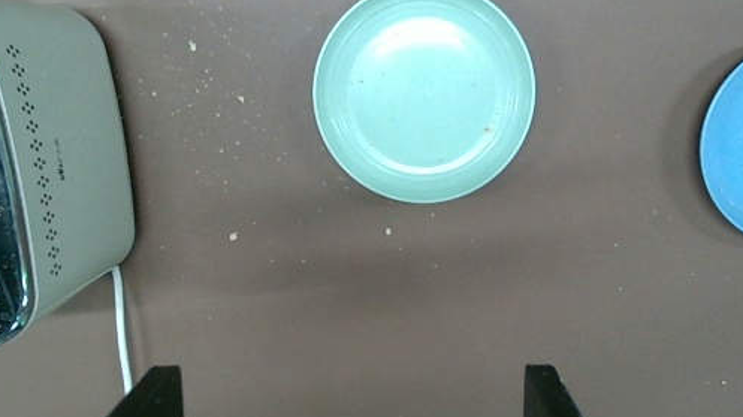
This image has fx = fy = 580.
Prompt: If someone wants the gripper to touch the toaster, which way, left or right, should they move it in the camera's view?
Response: left

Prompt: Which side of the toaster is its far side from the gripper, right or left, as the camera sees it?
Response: left

